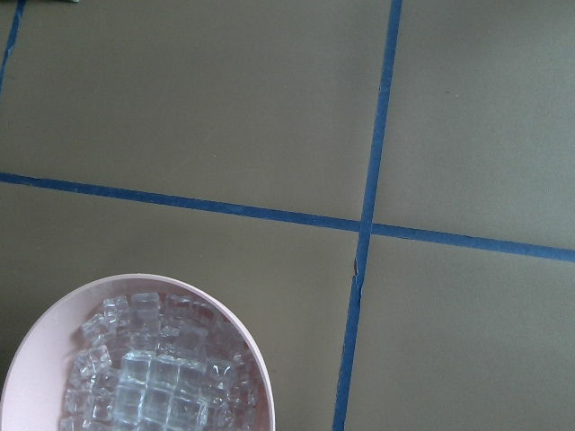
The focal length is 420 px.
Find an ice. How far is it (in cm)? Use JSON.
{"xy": [164, 367], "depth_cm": 33.1}
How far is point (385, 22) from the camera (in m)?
0.401
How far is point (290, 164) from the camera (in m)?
0.396
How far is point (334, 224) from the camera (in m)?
0.384
